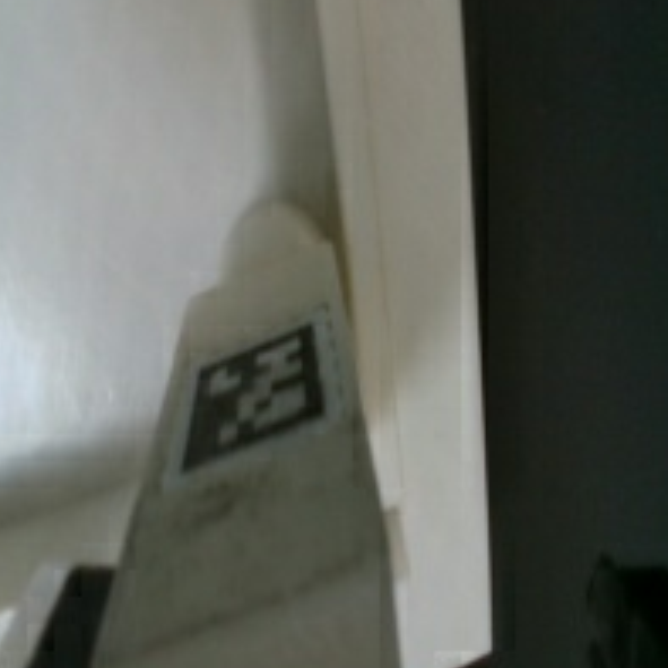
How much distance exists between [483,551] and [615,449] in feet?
0.196

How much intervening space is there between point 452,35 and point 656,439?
0.110 metres

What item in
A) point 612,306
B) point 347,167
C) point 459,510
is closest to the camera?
point 347,167

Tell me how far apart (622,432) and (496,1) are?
0.086m

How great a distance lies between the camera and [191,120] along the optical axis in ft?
0.427

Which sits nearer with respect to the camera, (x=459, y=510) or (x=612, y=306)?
(x=459, y=510)

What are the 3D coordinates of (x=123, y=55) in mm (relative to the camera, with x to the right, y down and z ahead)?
(-49, -37, 126)

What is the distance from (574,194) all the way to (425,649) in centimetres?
8.1

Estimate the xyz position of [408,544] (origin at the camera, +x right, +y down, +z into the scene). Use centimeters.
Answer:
(1.8, 2.9, 13.2)

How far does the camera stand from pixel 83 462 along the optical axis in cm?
14.2

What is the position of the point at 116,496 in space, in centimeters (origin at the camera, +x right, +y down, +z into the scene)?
(-5.8, 2.5, 14.4)

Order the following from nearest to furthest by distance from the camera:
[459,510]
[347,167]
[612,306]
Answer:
1. [347,167]
2. [459,510]
3. [612,306]

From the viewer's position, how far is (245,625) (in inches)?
2.29

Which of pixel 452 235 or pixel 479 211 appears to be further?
pixel 479 211

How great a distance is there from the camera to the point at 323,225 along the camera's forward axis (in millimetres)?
138

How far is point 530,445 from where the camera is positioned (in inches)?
6.43

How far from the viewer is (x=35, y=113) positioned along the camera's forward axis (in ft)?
0.412

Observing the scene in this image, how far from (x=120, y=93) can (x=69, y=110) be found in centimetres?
1.2

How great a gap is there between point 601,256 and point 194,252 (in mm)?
113

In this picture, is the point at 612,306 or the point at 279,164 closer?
the point at 279,164

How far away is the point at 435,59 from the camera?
11.0cm

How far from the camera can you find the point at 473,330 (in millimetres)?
123

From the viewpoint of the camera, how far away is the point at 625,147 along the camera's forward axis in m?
0.149
